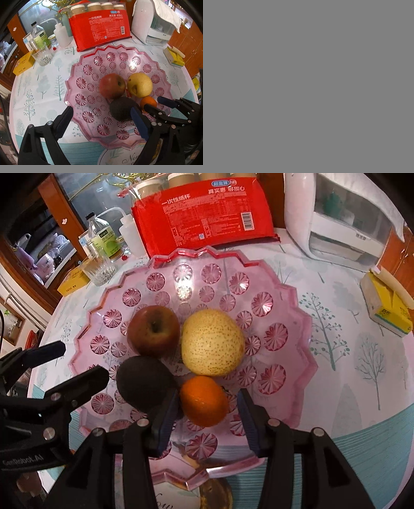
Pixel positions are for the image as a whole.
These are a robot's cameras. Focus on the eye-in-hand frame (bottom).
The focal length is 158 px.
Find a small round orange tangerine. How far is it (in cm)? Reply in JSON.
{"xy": [204, 400], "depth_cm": 11.0}
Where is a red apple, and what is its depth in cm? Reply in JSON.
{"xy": [153, 330], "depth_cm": 16.1}
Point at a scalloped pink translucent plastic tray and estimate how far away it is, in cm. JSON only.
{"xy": [305, 359], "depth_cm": 10.9}
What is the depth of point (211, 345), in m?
0.13
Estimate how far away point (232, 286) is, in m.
0.19
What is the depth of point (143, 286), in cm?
21.1
